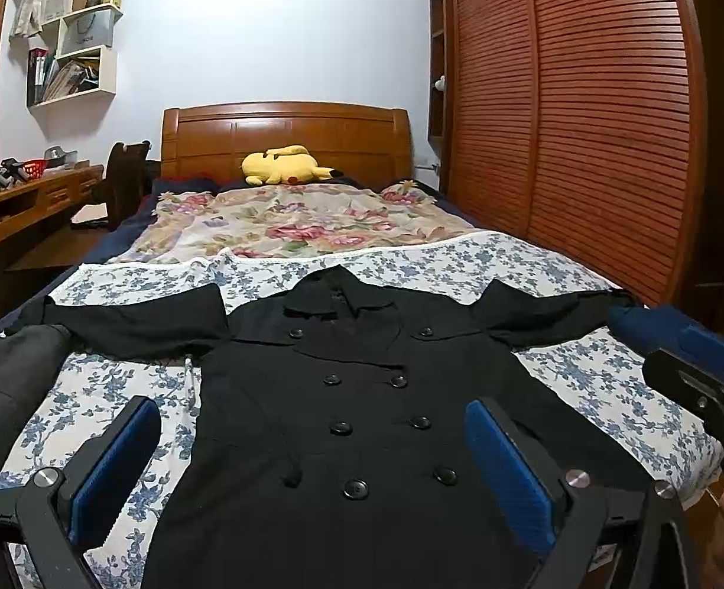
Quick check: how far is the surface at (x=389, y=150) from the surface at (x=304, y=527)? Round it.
2.05 metres

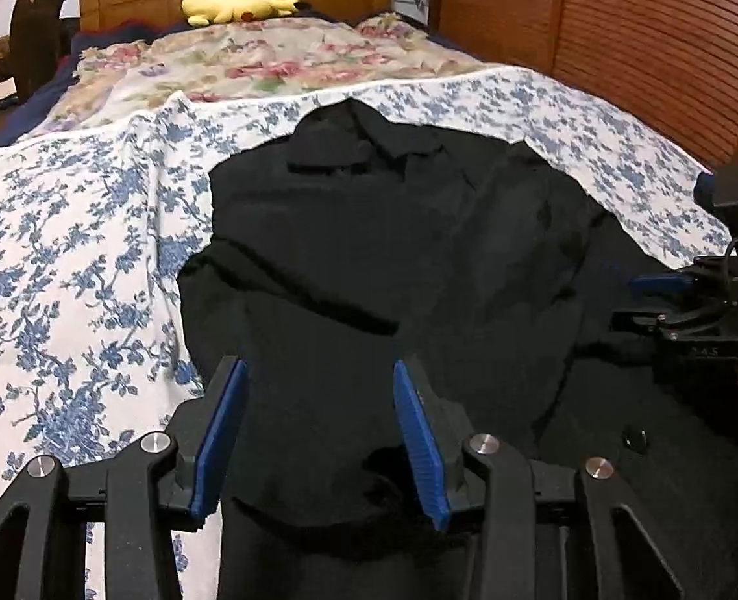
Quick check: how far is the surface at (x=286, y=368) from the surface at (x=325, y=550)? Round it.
0.10 metres

